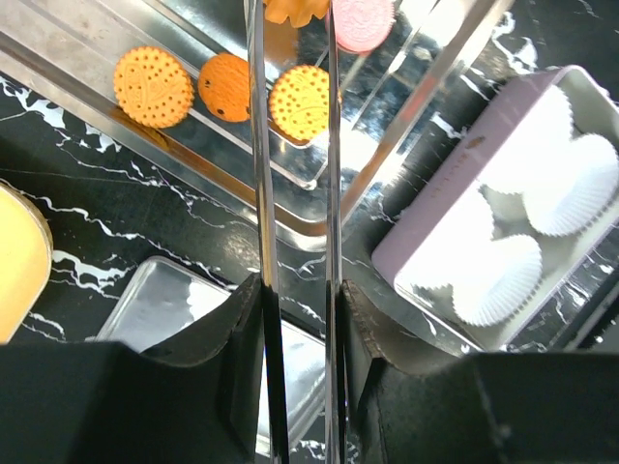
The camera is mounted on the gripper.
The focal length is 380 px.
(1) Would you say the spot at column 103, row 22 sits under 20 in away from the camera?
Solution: yes
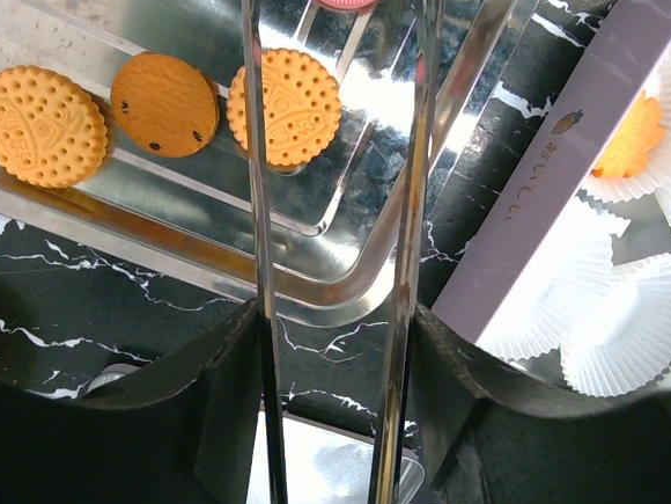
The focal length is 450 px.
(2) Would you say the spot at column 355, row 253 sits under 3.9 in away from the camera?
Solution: no
